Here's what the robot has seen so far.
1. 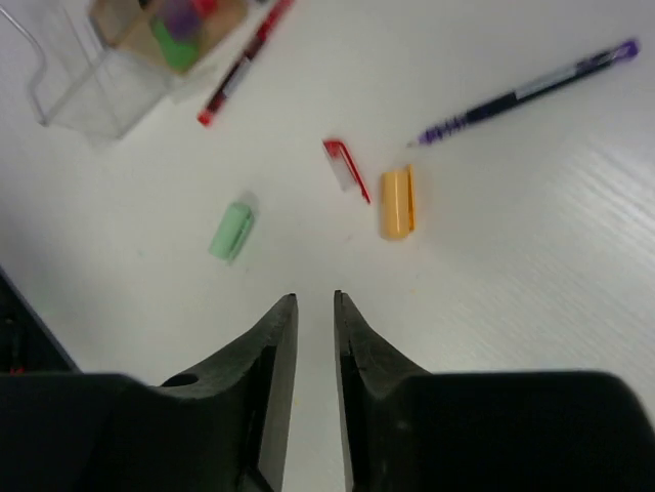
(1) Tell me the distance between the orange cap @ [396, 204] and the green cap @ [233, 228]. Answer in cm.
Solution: roughly 11.5 centimetres
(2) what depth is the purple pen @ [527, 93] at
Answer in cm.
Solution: roughly 21.7 centimetres
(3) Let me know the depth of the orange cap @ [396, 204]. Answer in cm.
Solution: roughly 23.6 centimetres
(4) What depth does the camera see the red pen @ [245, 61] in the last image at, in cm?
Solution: roughly 28.7 centimetres
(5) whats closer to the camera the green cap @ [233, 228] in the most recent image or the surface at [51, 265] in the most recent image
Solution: the green cap @ [233, 228] in the most recent image
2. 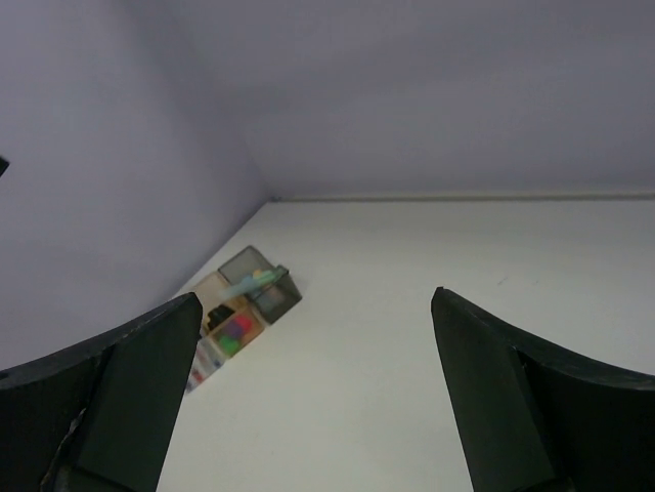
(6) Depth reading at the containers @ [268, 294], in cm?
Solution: roughly 64.3 centimetres
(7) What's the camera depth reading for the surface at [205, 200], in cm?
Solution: roughly 94.4 centimetres
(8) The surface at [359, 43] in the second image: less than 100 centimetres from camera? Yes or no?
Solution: yes
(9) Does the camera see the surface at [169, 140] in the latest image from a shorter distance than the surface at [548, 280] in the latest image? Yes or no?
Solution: no
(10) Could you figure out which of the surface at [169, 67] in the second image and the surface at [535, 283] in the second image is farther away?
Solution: the surface at [169, 67] in the second image
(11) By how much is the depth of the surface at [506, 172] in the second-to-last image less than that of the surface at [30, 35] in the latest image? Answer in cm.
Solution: 44.0 centimetres
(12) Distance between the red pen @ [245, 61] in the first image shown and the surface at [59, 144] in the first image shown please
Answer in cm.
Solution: roughly 21.5 centimetres
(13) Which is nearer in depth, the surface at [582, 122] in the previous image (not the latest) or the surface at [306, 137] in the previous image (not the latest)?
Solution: the surface at [582, 122] in the previous image (not the latest)
